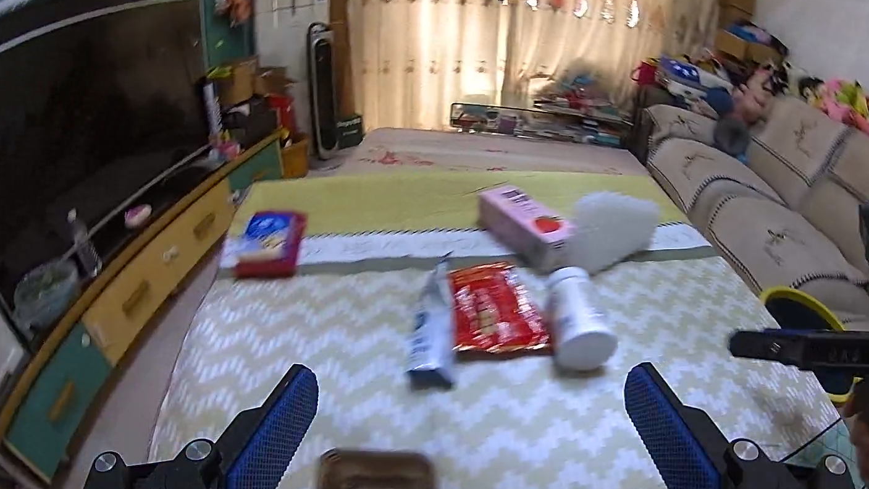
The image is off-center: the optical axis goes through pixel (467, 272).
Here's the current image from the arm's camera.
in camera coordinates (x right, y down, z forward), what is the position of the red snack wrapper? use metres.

(0.026, 0.045, 0.313)

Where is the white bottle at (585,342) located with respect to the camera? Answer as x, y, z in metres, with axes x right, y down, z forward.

(0.086, 0.055, 0.265)

